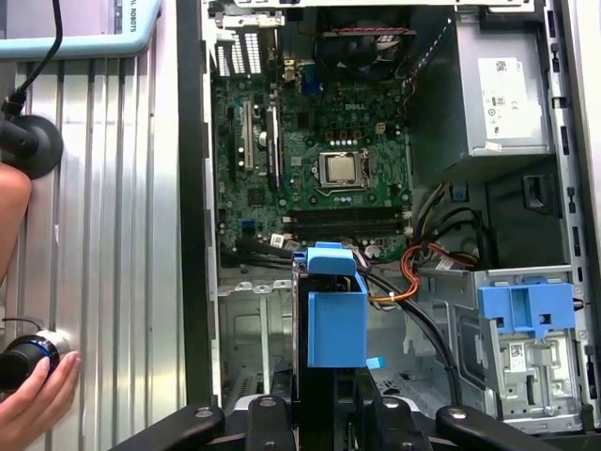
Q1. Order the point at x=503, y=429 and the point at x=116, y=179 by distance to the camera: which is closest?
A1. The point at x=503, y=429 is closest.

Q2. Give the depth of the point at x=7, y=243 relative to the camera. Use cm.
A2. The point at x=7, y=243 sits about 44.6 cm away.

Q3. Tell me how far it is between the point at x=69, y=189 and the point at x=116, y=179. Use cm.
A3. My estimate is 6.1 cm.

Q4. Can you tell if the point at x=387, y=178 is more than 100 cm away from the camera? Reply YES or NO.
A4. NO

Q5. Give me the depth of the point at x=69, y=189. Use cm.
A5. Estimated at 47.4 cm.

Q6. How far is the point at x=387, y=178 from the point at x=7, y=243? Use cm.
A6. Approximately 47.6 cm.

